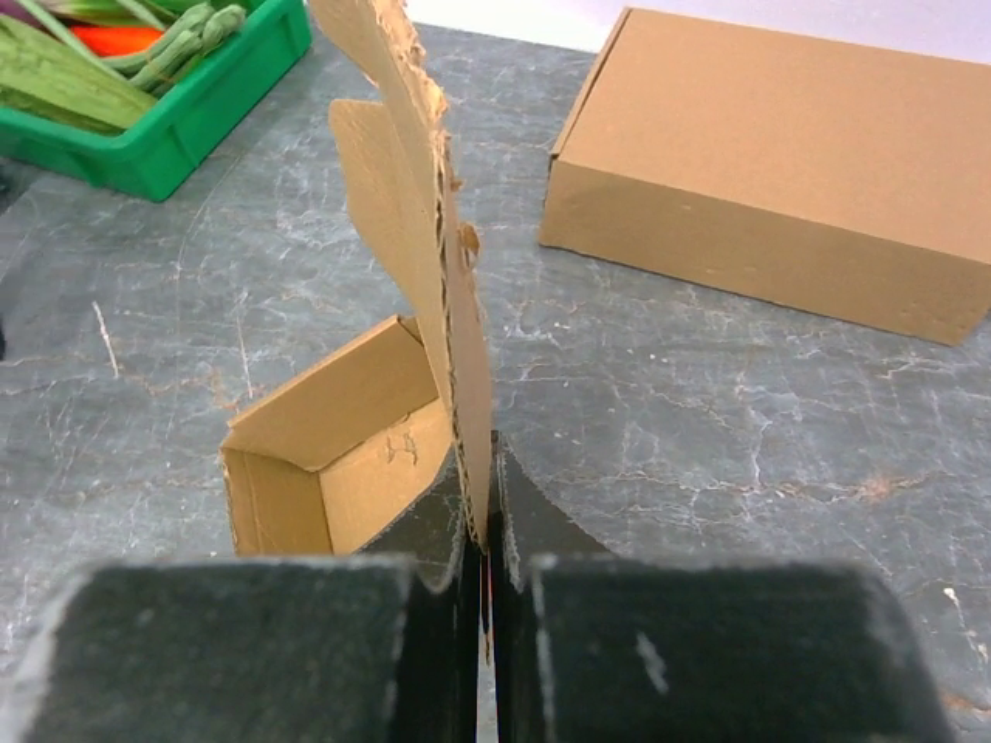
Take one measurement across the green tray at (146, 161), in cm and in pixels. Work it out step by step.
Real size ≈ 21.3 cm
Edges: (48, 168), (295, 61)
Size in pixels = √((295 − 48)² + (168 − 61)²) = 269 px
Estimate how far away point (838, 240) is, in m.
0.332
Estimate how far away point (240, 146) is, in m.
0.477
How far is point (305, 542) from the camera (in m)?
0.287
